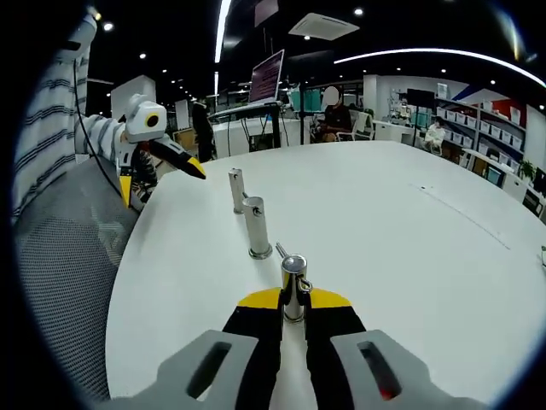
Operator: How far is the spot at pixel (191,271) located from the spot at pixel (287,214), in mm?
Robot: 151 millimeters
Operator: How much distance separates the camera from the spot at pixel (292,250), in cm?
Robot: 19.6 centimeters.
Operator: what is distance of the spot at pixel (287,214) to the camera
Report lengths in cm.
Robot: Approximately 26.1 centimeters.
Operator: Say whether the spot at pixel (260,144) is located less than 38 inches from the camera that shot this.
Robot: no
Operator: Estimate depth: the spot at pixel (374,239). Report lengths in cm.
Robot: Looks like 20.2 centimeters.
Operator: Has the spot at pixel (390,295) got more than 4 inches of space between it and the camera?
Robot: yes
